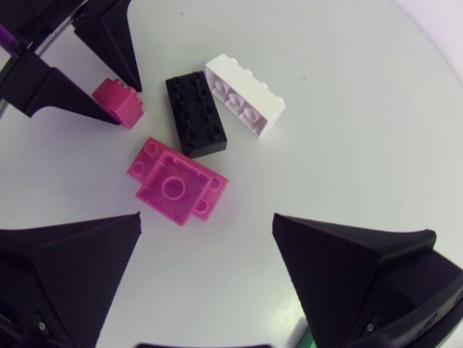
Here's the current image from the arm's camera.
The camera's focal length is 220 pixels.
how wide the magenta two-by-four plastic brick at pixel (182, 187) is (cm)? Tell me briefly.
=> The real width of the magenta two-by-four plastic brick at pixel (182, 187) is roughly 3.3 centimetres.
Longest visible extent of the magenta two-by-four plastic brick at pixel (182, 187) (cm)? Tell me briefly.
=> Measured end to end, the magenta two-by-four plastic brick at pixel (182, 187) is approximately 6.0 centimetres.
